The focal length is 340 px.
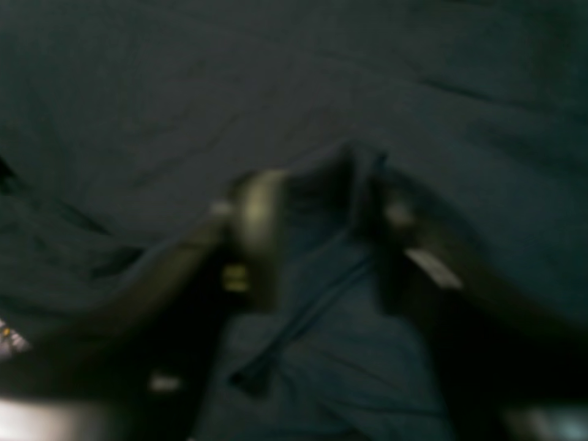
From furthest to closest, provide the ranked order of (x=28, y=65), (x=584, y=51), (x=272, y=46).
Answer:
(x=28, y=65)
(x=272, y=46)
(x=584, y=51)

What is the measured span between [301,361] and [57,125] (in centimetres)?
26.4

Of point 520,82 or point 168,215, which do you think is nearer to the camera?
point 520,82

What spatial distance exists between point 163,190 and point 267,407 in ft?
0.517

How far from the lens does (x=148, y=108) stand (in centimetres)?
26.1

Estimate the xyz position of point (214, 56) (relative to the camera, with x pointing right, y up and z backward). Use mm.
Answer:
(-57, 119, -251)

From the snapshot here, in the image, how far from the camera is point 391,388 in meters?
0.167

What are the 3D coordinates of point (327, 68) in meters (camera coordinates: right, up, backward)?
(0.023, 0.101, -0.223)

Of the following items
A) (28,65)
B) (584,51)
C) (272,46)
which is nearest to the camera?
(584,51)

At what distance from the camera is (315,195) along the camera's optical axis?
0.650ft

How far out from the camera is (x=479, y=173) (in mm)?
187

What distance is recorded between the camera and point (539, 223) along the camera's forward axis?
17.5 cm

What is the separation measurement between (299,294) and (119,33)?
25.4 cm

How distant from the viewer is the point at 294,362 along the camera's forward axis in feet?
0.611

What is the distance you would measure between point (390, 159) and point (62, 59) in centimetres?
28.1

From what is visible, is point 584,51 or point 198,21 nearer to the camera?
point 584,51

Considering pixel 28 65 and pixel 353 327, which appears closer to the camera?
pixel 353 327

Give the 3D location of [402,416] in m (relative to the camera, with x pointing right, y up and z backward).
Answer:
(0.054, -0.098, -0.163)

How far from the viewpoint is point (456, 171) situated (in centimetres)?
19.1

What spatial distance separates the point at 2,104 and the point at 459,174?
14.35 inches

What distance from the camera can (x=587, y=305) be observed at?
16.2cm

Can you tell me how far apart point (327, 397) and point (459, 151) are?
0.158m

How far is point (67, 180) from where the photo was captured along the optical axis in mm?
272
